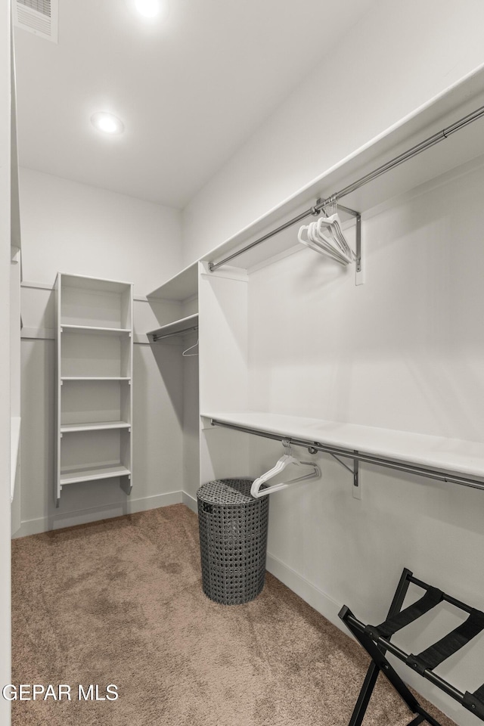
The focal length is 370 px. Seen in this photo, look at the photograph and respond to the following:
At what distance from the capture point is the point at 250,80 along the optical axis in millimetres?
2025

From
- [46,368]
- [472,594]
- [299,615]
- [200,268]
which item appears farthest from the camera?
[46,368]

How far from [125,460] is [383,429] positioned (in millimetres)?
2223

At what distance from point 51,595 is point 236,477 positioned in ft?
3.94

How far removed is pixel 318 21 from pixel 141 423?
2921 millimetres

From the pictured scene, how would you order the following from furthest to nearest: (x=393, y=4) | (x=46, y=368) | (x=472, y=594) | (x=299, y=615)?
(x=46, y=368), (x=299, y=615), (x=393, y=4), (x=472, y=594)

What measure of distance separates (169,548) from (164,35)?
9.69 ft

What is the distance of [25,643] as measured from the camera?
166 cm

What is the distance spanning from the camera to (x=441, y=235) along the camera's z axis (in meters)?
1.34

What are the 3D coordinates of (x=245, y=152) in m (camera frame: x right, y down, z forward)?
(0.02, -1.46, 2.54)

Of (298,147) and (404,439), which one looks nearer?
(404,439)

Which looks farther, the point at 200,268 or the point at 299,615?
the point at 200,268

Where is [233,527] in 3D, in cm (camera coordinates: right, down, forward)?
(-5, 85, 191)

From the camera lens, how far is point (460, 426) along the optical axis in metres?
1.26

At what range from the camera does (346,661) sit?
1510mm

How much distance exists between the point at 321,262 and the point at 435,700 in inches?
71.9

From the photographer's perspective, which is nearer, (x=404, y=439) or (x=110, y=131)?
(x=404, y=439)

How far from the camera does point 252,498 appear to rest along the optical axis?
6.51 feet

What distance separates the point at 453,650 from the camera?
1.07 m

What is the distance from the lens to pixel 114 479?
313cm

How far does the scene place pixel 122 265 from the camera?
3.25 meters

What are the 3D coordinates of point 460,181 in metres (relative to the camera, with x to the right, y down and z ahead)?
(0.76, -0.63, 1.28)

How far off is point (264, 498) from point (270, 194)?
70.9 inches
